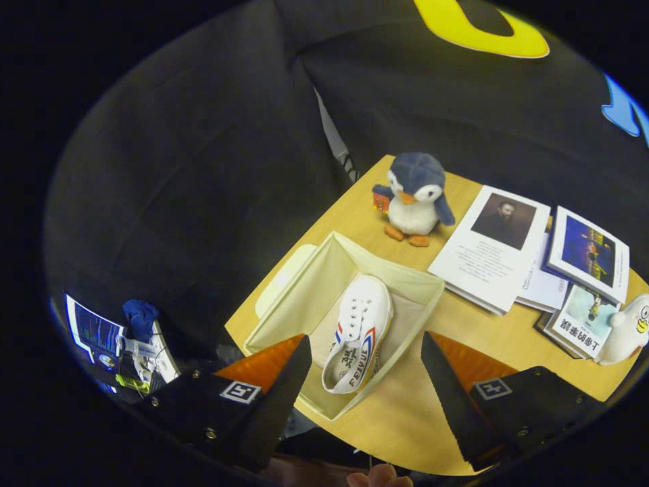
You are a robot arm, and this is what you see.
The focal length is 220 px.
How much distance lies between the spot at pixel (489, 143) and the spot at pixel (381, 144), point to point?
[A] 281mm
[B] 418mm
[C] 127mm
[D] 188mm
B

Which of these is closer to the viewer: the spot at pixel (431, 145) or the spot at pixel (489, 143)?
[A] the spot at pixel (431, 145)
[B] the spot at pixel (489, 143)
B

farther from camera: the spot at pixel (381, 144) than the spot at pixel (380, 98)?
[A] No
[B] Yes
B

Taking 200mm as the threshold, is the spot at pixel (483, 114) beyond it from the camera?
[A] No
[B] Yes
B

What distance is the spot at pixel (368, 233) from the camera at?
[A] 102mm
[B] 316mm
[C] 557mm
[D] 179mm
C

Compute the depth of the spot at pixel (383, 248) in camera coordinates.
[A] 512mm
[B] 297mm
A

